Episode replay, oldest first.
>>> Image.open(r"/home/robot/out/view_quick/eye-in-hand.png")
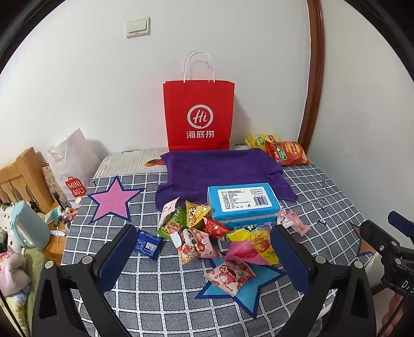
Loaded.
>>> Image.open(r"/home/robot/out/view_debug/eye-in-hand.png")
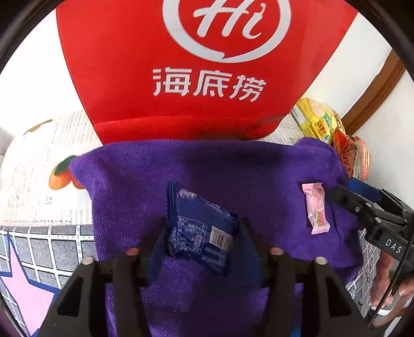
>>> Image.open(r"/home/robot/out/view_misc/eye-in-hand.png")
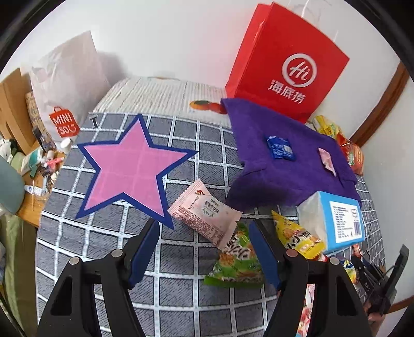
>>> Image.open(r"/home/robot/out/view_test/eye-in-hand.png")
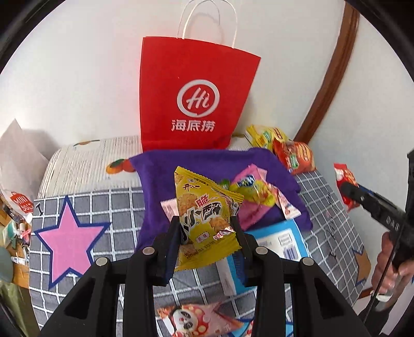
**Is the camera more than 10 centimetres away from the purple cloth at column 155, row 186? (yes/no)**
Yes

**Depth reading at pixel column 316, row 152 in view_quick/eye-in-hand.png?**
Pixel column 316, row 152 in view_quick/eye-in-hand.png sits about 68.7 centimetres away.

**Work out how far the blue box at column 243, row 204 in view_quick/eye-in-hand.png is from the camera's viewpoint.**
32.7 centimetres from the camera.

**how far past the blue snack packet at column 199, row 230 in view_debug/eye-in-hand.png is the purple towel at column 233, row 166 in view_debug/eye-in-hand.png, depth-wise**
6.2 centimetres more distance.

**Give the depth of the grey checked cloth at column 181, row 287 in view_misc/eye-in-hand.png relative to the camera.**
The grey checked cloth at column 181, row 287 in view_misc/eye-in-hand.png sits about 14.0 centimetres away.

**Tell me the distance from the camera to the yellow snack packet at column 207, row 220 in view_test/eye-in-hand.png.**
9.2 centimetres or so.

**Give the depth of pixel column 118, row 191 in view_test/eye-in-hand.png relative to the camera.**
Roughly 28.0 centimetres from the viewpoint.

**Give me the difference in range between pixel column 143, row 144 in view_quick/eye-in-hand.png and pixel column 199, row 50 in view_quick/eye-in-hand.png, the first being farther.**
It's 18.6 centimetres farther away.

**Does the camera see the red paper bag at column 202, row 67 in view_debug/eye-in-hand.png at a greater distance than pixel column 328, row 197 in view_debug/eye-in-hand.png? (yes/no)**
No

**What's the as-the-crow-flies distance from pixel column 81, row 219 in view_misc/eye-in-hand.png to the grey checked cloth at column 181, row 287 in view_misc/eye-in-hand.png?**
About 13.9 centimetres apart.

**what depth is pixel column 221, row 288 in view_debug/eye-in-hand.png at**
Close to 12.4 centimetres.

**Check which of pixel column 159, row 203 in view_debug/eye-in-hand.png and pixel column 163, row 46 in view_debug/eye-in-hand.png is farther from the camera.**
Pixel column 159, row 203 in view_debug/eye-in-hand.png, I'd say.

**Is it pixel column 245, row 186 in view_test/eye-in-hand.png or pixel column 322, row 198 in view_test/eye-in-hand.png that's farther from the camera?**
Pixel column 322, row 198 in view_test/eye-in-hand.png, by depth.

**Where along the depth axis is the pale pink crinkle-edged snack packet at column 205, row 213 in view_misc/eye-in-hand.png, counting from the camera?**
17.6 centimetres from the camera.

